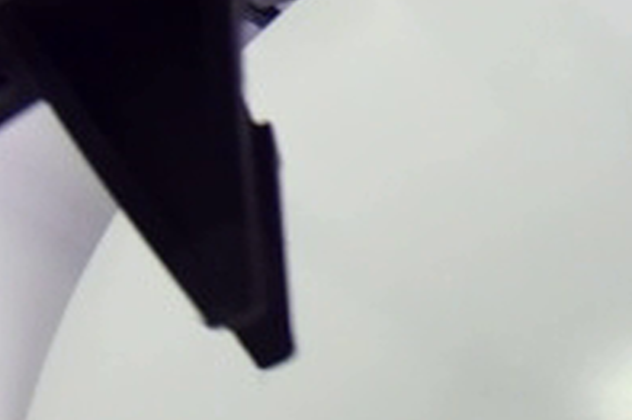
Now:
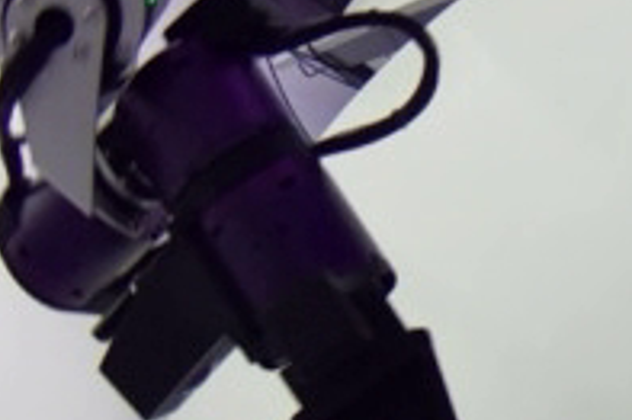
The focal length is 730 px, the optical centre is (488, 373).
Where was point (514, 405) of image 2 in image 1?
[419, 336]
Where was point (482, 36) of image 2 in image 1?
out of view
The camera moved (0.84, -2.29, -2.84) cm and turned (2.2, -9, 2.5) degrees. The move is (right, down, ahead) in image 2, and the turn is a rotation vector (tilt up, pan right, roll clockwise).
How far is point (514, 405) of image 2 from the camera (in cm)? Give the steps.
Same point in image 1: (419, 336)
Lens distortion: small
Corrected for the turn = (419, 336) rotated by (-2.2, 9, -2.5) degrees = (533, 365)
Parallax in y = 365 - 405 = -40 px
Pixels from centre = 365 - 373 = -8 px
Depth = (focal length * move down - pixels from centre * move ahead) / parallax = (730 * (-2.29) - (-8) * (-2.84)) / (-40) = (-1671.7 - 22.72) / (-40) = -1694.42 / (-40) = 42.4 cm
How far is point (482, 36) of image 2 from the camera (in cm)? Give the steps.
Same point in image 1: out of view, so can't triangulate
Depth by eye ~ 69.2 cm
